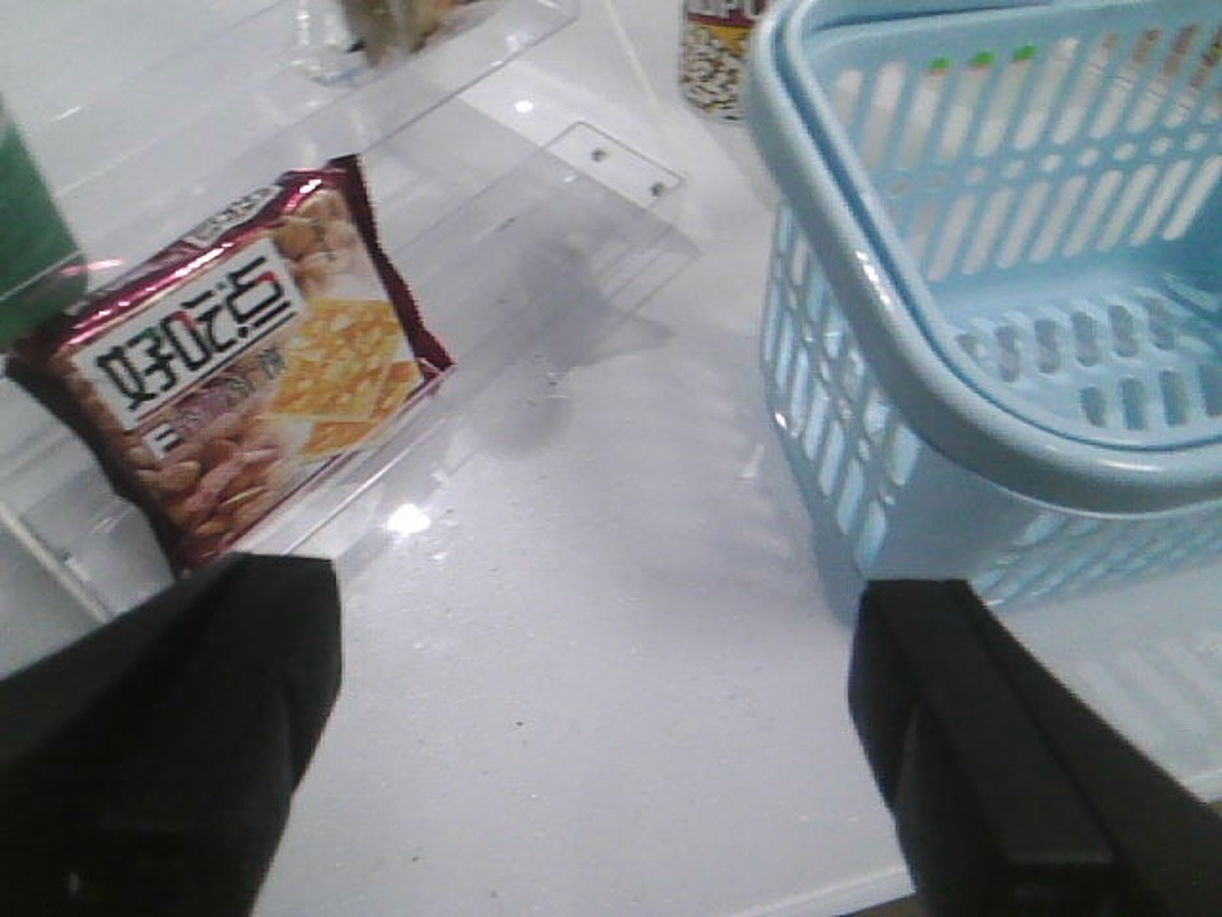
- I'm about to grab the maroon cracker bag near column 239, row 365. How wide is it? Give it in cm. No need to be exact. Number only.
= 14
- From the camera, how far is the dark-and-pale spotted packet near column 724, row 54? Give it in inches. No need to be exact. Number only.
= 22
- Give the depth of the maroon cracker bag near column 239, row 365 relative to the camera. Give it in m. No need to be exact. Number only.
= 0.36
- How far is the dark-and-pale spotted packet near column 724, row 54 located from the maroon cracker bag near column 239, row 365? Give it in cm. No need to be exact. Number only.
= 35
